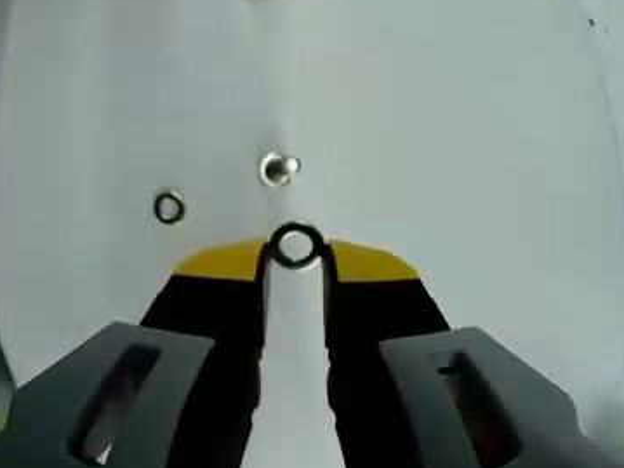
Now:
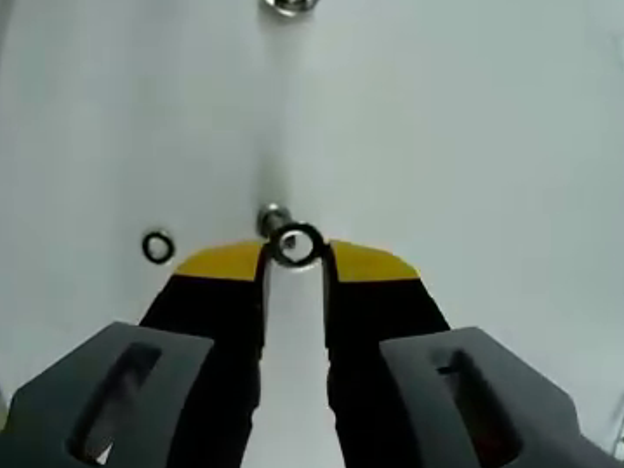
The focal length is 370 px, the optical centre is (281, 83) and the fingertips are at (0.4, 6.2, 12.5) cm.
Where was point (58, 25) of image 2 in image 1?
[59, 13]
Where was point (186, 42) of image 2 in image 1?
[181, 17]
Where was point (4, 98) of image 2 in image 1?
[9, 88]
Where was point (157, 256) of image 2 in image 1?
[168, 216]
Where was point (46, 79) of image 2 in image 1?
[50, 64]
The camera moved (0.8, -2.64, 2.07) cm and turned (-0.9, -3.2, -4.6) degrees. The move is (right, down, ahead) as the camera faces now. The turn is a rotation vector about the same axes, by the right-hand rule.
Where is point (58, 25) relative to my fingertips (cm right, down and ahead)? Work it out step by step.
Same point in image 1: (59, 13)
Lens distortion: large, but it mostly cancels out here
With the camera's turn undone = (59, 13) rotated by (0.9, 3.2, 4.6) degrees = (92, -7)
Disparity in x = 92 - 58 = 34 px
Pixels from centre = 92 - 281 = -189 px
Depth = (focal length × move right - pixels from centre × move ahead) / disparity = (370 × 0.8 - (-189) × 2.07) / 34 = (296 - (-391.23)) / 34 = 687.23 / 34 = 20.2 cm
Right of the camera ≈ -14.2 cm
Down from the camera ≈ -3.7 cm
Offset = (right, down, depth) - fingertips = (-14.2, -3.7, 20.2) - (0.4, 6.2, 12.5) = (-14.6, -9.9, 7.7) cm
Between the fingers? no
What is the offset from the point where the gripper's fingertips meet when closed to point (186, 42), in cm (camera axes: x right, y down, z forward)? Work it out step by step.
Same point in image 1: (181, 17)
Lens distortion: small
With the camera's turn undone = (181, 17) rotated by (0.9, 3.2, 4.6) degrees = (208, 5)
Disparity in y = 5 - 42 = -37 px
Pixels from centre = 5 - 83 = -78 px
Depth = (focal length × move down - pixels from centre × move ahead) / disparity = (370 × (-2.64) - (-78) × 2.07) / (-37) = (-976.8 - (-161.46)) / (-37) = -815.34 / (-37) = 22.0 cm
Right of the camera = (x - centre x) × depth / focal length = (186 - 281) × 22.0 / 370 = -5.6 cm
Down from the camera = (y - centre y) × depth / focal length = (42 - 83) × 22.0 / 370 = -2.4 cm
Offset = (right, down, depth) - fingertips = (-5.6, -2.4, 22.0) - (0.4, 6.2, 12.5) = (-6.0, -8.6, 9.5) cm
Between the fingers? no
